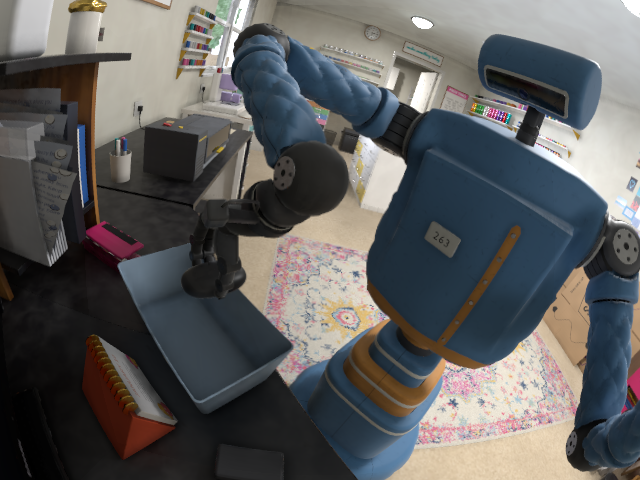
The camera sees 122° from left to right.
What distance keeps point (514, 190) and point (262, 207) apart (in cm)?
39.1

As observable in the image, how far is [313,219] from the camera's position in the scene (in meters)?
2.65

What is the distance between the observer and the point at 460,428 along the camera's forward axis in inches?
46.31

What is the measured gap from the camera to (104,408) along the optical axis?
0.28 m

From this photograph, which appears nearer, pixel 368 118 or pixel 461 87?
pixel 368 118

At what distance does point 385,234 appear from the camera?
630 millimetres

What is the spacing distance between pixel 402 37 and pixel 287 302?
5232 millimetres

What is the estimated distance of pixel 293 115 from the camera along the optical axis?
27.6cm

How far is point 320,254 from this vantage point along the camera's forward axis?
2.20 meters

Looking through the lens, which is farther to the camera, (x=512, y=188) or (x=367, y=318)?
(x=367, y=318)

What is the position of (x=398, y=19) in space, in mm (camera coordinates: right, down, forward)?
(1152, -3237, 3462)

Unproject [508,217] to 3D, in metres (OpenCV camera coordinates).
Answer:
(0.303, -0.036, 0.415)

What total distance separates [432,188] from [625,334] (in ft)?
1.40

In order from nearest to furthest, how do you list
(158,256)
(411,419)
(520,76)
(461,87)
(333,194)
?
(333,194), (520,76), (158,256), (411,419), (461,87)

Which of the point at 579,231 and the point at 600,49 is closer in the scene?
the point at 579,231

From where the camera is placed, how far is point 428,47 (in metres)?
4.57

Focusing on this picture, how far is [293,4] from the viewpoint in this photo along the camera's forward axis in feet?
13.53

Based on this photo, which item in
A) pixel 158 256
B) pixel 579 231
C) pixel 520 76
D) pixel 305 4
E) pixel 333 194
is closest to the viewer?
pixel 333 194

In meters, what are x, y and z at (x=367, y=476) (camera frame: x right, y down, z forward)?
(0.161, 0.800, 0.784)

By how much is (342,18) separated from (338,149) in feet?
8.18

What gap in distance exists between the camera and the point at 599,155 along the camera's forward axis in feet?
7.61

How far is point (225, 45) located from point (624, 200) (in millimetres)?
4566

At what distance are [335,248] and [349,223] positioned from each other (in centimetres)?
53.0
